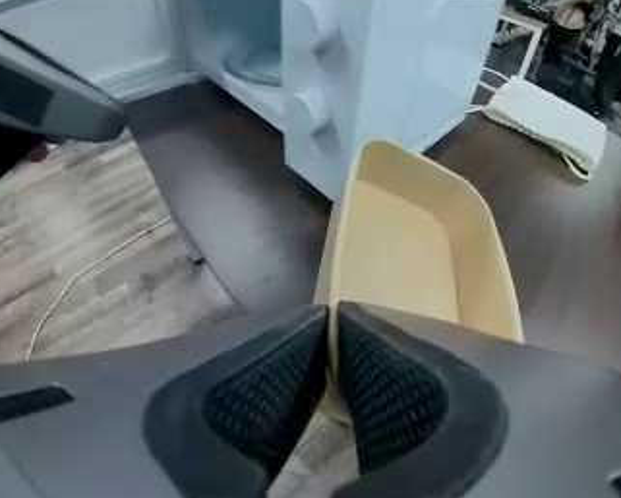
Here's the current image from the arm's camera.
Measured in 3D, the distance from the food container located at (428, 233) to point (366, 293) is 7 centimetres.
Along the camera's viewing axis, point (569, 4) is 121 centimetres out.
Checking point (432, 347) against the food container located at (428, 233), the one with less depth is point (432, 347).
Point (221, 66) lies at roughly 41 centimetres from the camera.
